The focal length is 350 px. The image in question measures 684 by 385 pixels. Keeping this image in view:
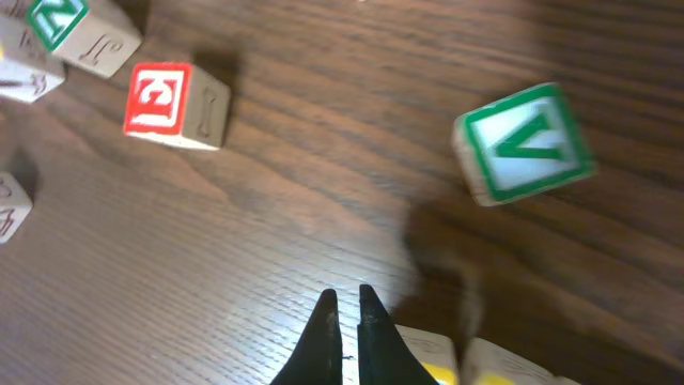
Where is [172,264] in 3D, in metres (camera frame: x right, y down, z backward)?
(-0.081, 0.036, -0.168)

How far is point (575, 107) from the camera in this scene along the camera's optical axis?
0.13 metres

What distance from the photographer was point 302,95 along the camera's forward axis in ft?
0.51

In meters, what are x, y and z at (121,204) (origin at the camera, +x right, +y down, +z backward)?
(-0.113, 0.007, -0.179)

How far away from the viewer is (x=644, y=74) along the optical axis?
0.12 m

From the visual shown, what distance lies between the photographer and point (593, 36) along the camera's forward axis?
0.418 ft

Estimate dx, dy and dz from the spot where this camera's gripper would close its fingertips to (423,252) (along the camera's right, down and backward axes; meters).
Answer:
(0.034, -0.010, -0.043)

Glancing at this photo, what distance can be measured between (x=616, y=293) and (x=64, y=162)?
26.4cm

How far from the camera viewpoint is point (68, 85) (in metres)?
0.19

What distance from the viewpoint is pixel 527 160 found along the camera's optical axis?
103 millimetres

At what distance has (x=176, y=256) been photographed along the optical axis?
167 mm

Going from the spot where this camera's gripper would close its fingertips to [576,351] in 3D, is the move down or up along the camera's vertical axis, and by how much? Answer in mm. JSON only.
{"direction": "down", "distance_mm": 22}

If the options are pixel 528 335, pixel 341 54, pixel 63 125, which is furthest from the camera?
pixel 63 125

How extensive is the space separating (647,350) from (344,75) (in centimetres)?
15.0

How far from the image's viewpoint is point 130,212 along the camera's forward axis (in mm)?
177

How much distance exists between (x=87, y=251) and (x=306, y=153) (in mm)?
132

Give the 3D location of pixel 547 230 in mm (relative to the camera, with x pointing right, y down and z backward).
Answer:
(77, 15, -127)

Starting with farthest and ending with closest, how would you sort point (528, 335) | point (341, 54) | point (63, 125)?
point (63, 125)
point (341, 54)
point (528, 335)

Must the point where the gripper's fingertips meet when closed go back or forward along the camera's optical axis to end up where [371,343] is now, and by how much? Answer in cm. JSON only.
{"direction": "back", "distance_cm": 3.0}

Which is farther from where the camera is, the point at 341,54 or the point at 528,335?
the point at 341,54

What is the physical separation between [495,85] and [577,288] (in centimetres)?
8.1

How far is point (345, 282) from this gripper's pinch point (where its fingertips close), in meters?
0.05

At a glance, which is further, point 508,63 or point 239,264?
point 239,264

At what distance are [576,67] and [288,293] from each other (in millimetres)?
145

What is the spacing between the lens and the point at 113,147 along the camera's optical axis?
18.3cm

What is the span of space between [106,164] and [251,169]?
0.09 m

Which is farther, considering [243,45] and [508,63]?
[243,45]
